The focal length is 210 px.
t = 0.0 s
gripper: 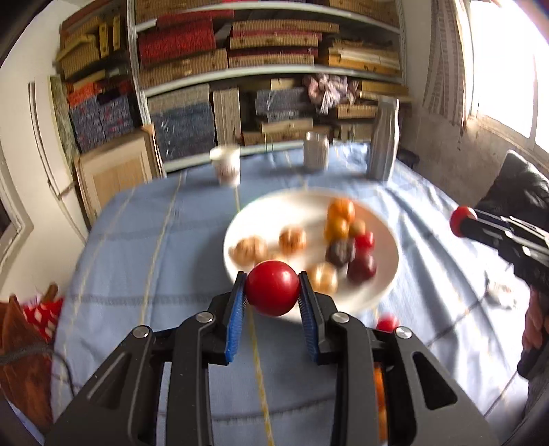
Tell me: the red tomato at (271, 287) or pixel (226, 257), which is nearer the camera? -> The red tomato at (271, 287) and pixel (226, 257) differ in depth, and the closer of them is the red tomato at (271, 287).
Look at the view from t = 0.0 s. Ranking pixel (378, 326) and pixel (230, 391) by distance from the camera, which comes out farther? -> Depth comparison of pixel (378, 326) and pixel (230, 391): the farther is pixel (378, 326).
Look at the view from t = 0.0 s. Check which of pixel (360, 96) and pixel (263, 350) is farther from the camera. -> Between pixel (360, 96) and pixel (263, 350), the greater distance from the camera belongs to pixel (360, 96).
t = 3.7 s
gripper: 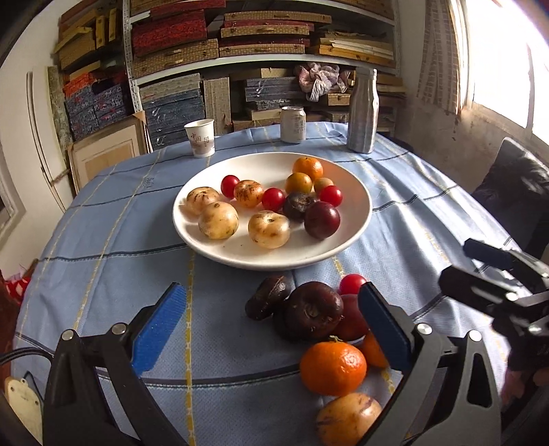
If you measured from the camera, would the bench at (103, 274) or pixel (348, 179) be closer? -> Of the bench at (103, 274) and pixel (348, 179), nearest the camera position is the bench at (103, 274).
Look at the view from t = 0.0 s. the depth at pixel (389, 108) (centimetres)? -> The camera is separated from pixel (389, 108) by 36.6 centimeters.
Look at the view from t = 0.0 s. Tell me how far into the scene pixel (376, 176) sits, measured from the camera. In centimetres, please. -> The camera depth at pixel (376, 176) is 47.8 centimeters.
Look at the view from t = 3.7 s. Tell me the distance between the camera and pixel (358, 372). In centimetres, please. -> Pixel (358, 372) has a depth from the camera of 10.0 centimeters.
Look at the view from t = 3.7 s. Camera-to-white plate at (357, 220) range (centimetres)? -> The white plate at (357, 220) is at a depth of 23.1 centimeters.
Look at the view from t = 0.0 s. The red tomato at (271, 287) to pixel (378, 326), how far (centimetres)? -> Between the red tomato at (271, 287) and pixel (378, 326), the distance is 18.4 centimeters.
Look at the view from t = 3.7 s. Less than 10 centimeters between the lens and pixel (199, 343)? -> no
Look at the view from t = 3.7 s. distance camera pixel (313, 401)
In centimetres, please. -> Pixel (313, 401) has a depth from the camera of 11.4 centimeters.
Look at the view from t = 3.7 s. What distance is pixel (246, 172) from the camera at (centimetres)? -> The camera is separated from pixel (246, 172) by 35.1 centimeters.
